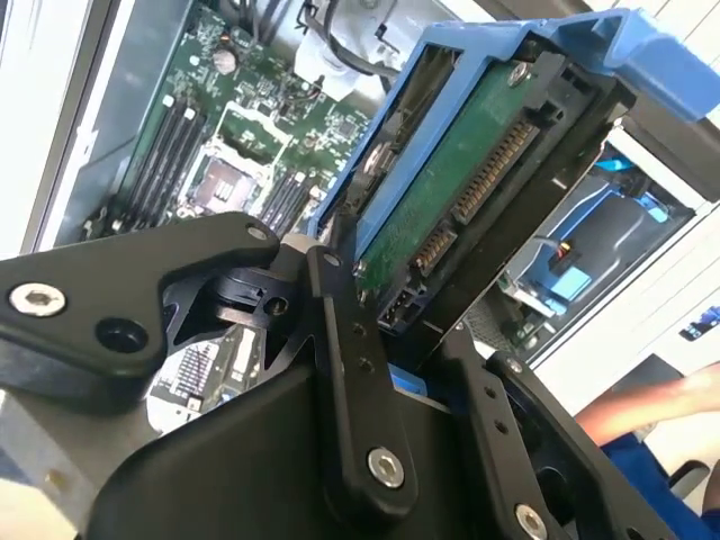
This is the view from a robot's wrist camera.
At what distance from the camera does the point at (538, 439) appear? Approximately 4.1 inches.
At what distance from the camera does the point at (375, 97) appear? Approximately 17.3 inches.
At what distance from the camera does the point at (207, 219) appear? Approximately 4.0 inches.
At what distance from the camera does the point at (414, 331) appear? Approximately 4.5 inches.
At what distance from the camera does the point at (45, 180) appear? Approximately 12.4 inches.
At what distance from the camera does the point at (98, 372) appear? Approximately 2.4 inches.
